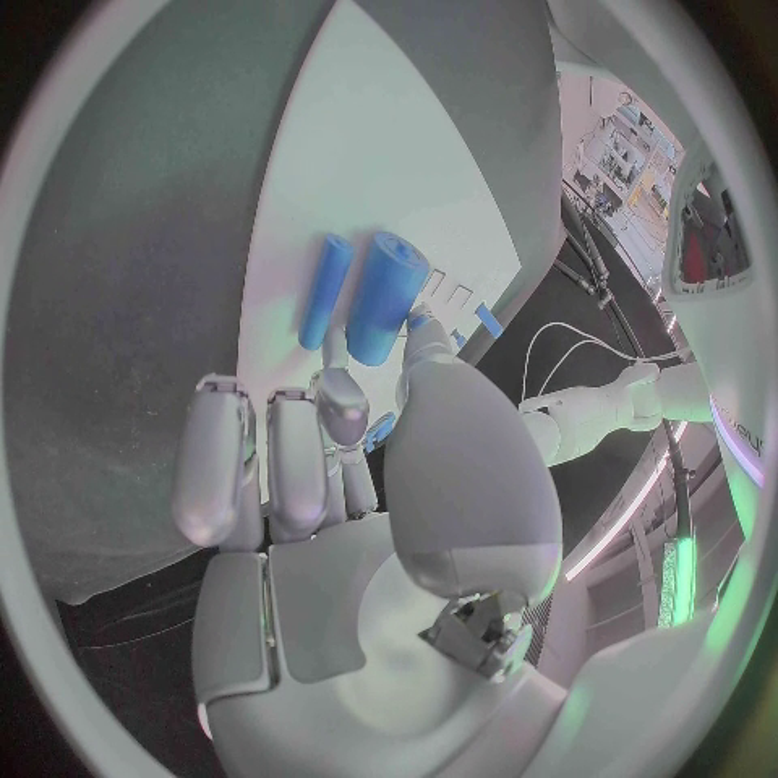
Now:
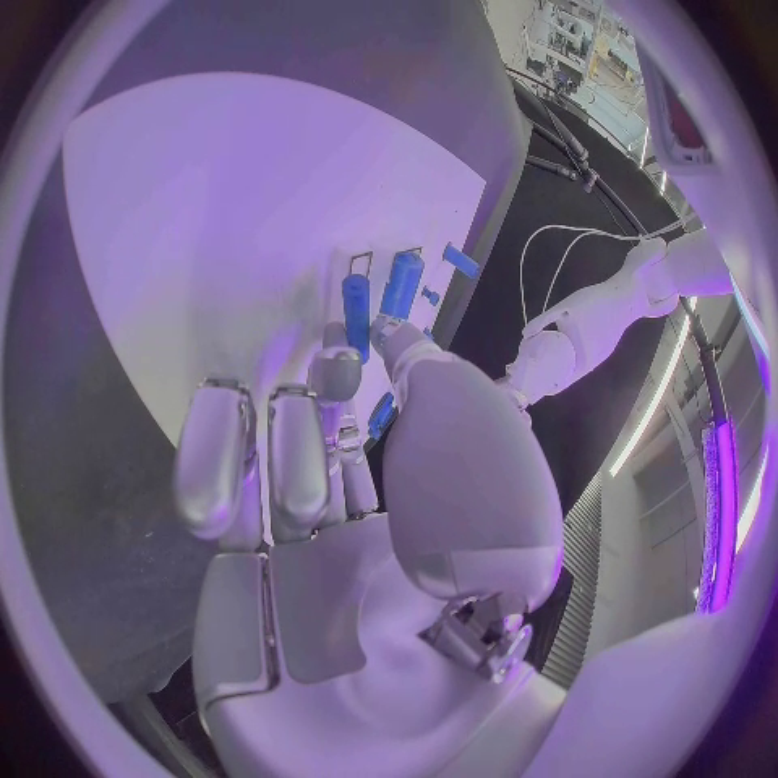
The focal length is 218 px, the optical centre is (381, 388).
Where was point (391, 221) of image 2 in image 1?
[458, 259]
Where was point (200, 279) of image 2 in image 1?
[351, 206]
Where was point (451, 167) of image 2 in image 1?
[504, 241]
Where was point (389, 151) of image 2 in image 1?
[477, 209]
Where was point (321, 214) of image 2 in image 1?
[429, 225]
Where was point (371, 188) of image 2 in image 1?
[459, 228]
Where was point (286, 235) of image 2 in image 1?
[407, 223]
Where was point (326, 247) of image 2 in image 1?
[421, 250]
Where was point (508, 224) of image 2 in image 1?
[524, 310]
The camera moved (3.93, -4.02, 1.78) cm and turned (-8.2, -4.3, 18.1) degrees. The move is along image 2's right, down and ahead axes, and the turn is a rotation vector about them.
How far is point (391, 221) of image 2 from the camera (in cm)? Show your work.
Same point in image 1: (458, 259)
Lens distortion: too large to triangulate
Depth by eye ≈ 13.9 cm
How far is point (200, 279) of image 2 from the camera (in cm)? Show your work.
Same point in image 1: (351, 206)
Lens distortion: too large to triangulate
Depth by eye ≈ 6.3 cm
